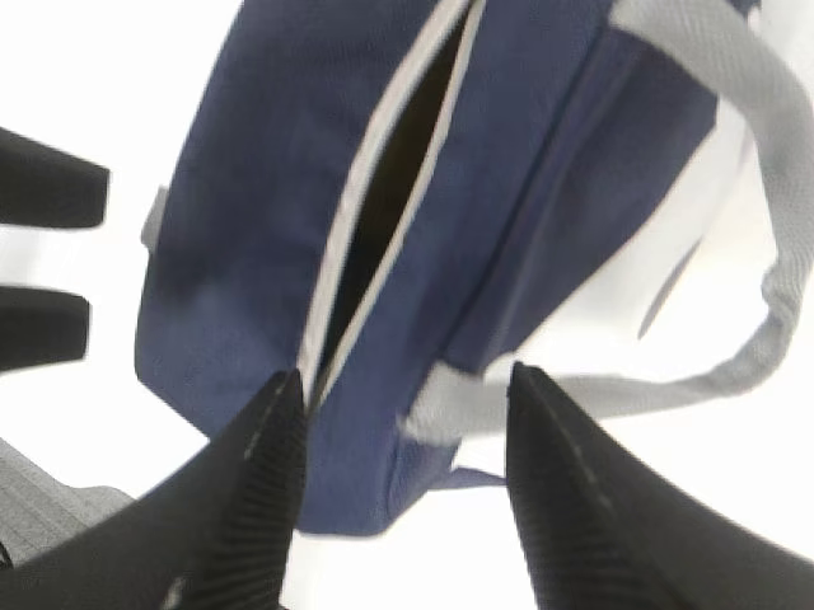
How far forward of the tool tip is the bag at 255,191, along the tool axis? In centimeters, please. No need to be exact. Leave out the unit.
6
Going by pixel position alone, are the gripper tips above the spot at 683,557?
yep
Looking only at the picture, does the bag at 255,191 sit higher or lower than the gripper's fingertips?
higher
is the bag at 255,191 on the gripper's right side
nope
